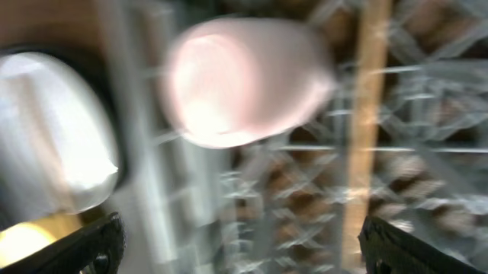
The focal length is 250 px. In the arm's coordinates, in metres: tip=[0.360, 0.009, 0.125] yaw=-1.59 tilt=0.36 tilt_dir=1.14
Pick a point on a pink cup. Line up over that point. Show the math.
Pink cup: at (248, 82)
Where the gripper would land: (289, 141)
Error right in the picture ≈ -0.005 m
Error up in the picture ≈ 0.052 m
Picture right, in the arm's axes = (cos(yaw), sin(yaw)) = (cos(-1.59), sin(-1.59)) = (-0.019, -1.000)
Picture up, in the arm's axes = (-sin(yaw), cos(yaw)) = (1.000, -0.019)
Move = error right * picture right + error up * picture up = -0.005 * (-0.019, -1.000) + 0.052 * (1.000, -0.019) = (0.052, 0.004) m
Goal = tip + move = (0.360, 0.009) + (0.052, 0.004) = (0.412, 0.013) m
Length of the move = sqrt(0.052^2 + 0.004^2) = 0.052 m
Lined up before moving (within 0.02 m)? 0.052 >= 0.02, so no
